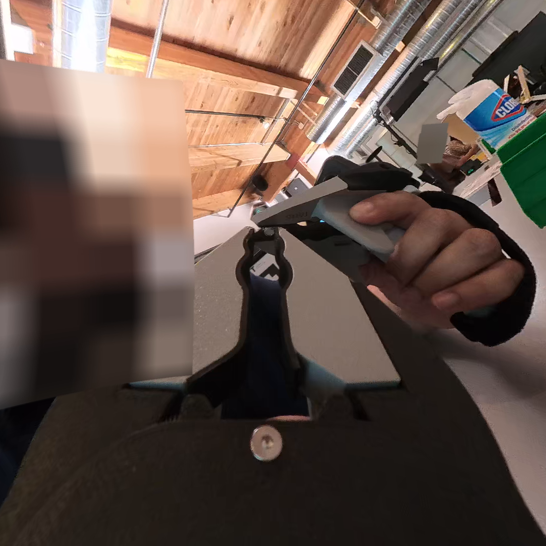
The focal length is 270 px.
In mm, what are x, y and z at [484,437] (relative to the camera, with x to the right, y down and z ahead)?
(42, 32, 58)

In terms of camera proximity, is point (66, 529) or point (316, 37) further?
point (316, 37)

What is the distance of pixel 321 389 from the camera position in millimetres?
71

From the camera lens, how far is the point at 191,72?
8.278ft

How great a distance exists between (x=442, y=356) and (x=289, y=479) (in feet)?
0.955

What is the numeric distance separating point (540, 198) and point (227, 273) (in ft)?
1.110

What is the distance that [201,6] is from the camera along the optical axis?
2387 mm

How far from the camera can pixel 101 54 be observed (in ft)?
4.887

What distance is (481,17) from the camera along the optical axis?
15.535 ft

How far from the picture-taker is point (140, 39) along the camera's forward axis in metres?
2.152

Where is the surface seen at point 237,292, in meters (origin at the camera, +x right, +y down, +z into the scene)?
(-0.012, 0.006, 0.091)

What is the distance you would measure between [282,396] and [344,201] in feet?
0.924

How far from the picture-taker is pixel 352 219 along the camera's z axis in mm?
165

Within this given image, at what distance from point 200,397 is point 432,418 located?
0.049 metres

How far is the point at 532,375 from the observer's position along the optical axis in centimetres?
19.1

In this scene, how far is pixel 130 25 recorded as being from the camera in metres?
2.117

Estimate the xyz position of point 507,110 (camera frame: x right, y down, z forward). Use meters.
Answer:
(0.498, -0.348, 0.576)

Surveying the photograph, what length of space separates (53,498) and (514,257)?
0.225 m

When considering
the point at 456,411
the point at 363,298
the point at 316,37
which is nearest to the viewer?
the point at 456,411

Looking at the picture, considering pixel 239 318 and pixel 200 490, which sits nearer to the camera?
pixel 200 490

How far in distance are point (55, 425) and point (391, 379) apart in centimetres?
7.3

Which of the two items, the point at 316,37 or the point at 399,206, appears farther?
the point at 316,37

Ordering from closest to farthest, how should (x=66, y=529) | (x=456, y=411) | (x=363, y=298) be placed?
(x=66, y=529)
(x=456, y=411)
(x=363, y=298)
